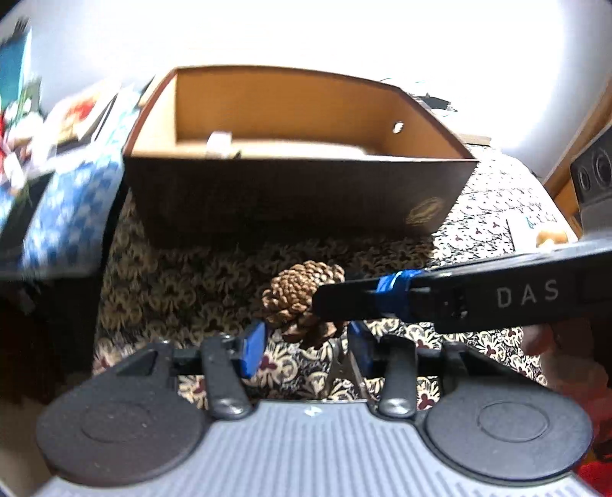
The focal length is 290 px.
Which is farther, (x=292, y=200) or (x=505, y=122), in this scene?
(x=505, y=122)

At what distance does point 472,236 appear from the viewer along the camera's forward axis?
344 mm

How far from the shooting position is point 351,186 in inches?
8.50

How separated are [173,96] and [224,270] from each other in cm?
22.8

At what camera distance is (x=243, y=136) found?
14.64 inches

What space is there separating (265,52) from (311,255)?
0.542 m

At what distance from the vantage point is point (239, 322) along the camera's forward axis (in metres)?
0.217

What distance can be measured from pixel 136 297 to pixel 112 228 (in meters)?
0.119

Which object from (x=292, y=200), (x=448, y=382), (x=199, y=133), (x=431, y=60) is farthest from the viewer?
(x=431, y=60)

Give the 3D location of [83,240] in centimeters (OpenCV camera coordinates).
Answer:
(-25.9, -1.5, 24.0)

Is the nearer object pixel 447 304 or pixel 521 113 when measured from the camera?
pixel 447 304

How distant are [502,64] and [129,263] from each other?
42.31 inches

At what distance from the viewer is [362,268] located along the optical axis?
27.5cm

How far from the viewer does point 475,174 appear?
0.457 meters

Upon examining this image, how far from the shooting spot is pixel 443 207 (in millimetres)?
279

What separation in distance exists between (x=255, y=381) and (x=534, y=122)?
1.335m

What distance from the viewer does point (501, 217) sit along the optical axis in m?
0.393

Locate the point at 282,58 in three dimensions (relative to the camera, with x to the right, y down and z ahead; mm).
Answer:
(-79, -458, 550)

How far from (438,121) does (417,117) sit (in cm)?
4.8

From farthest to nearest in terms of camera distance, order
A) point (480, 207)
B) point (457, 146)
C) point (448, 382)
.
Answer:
point (480, 207)
point (457, 146)
point (448, 382)

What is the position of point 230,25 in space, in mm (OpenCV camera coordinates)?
(-187, -498, 452)

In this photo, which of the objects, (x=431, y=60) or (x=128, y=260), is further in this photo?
(x=431, y=60)

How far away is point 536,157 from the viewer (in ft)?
3.325
